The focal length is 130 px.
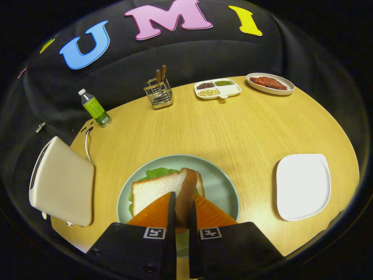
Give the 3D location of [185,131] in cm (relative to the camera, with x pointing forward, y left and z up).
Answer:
(32.5, 0.2, 2.6)

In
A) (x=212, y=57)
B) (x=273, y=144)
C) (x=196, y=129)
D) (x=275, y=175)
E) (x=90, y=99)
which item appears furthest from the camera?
(x=212, y=57)

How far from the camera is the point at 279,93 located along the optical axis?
12.68 inches

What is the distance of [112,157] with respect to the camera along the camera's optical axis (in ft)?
1.04

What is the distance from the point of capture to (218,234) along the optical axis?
0.189 ft

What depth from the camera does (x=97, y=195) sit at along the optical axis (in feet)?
0.76

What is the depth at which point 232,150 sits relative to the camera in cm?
25.1

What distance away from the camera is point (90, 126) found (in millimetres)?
536

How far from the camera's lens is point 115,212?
19.5 centimetres

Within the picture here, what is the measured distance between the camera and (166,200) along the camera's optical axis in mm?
120

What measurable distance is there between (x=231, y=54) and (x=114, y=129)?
667 mm

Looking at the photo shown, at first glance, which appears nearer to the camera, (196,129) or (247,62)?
(196,129)

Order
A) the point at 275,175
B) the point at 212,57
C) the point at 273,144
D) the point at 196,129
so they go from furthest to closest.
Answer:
the point at 212,57, the point at 196,129, the point at 273,144, the point at 275,175

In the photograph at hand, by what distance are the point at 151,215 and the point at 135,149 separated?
262 millimetres

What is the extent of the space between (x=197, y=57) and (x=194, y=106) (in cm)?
32.9

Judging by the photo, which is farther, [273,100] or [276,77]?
[276,77]

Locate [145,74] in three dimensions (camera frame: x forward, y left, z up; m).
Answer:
(0.508, 0.192, 0.359)

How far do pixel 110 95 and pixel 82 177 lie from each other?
0.52 meters

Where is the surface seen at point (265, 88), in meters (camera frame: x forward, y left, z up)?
(0.339, -0.267, 0.205)

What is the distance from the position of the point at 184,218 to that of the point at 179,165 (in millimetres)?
139

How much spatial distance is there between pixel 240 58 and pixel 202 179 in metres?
0.67

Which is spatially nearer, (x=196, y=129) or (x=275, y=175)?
(x=275, y=175)

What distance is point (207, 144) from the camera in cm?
27.7
